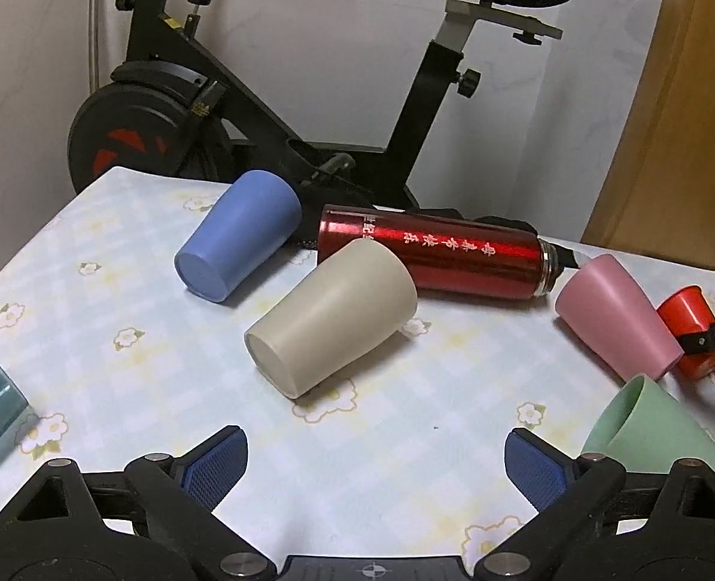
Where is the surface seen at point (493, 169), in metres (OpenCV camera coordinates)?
(0.344, -0.317, 1.086)

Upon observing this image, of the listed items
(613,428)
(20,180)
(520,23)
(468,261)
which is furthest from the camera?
(20,180)

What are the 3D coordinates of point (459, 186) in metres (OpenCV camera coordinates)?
(0.265, -0.274, 1.133)

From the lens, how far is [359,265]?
0.285 metres

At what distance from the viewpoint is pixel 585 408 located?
28.8 centimetres

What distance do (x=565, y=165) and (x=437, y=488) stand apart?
65.6cm

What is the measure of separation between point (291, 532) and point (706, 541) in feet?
0.682

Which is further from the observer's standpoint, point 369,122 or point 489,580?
point 369,122

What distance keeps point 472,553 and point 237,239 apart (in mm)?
266

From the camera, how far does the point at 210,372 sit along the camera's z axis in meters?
0.290

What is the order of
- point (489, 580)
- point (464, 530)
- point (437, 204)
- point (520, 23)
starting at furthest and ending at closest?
point (437, 204) > point (520, 23) > point (464, 530) > point (489, 580)

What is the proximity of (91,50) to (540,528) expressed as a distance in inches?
52.05

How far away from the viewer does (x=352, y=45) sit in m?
0.929

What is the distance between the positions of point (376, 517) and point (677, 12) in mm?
550

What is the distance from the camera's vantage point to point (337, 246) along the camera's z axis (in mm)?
332

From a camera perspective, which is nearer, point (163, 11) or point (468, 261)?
point (468, 261)

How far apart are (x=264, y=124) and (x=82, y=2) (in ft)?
2.286

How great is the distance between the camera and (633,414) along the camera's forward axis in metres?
0.208

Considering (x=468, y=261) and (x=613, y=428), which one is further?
(x=468, y=261)

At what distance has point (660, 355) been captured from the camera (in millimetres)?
273

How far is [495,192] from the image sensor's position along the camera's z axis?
1.126 m

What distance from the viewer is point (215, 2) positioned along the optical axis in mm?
892

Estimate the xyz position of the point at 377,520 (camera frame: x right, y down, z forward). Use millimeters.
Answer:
(10, 125, 222)
